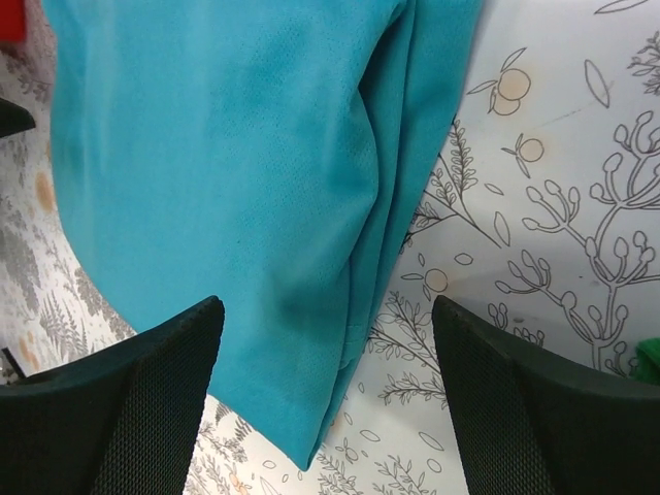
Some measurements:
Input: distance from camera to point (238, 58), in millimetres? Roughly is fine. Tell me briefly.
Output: It's 151mm away.
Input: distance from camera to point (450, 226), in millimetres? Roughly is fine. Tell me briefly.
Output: It's 143mm away.
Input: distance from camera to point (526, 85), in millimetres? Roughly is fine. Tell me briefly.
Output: It's 119mm away.
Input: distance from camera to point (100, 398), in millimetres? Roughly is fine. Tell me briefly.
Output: It's 70mm away.
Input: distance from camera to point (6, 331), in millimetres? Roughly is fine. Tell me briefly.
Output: It's 606mm away.
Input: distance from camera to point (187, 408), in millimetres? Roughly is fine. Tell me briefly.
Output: It's 112mm away.
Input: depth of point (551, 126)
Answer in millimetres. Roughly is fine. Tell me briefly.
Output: I'd say 117mm.
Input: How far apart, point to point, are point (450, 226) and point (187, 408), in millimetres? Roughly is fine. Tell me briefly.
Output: Estimated: 102mm.
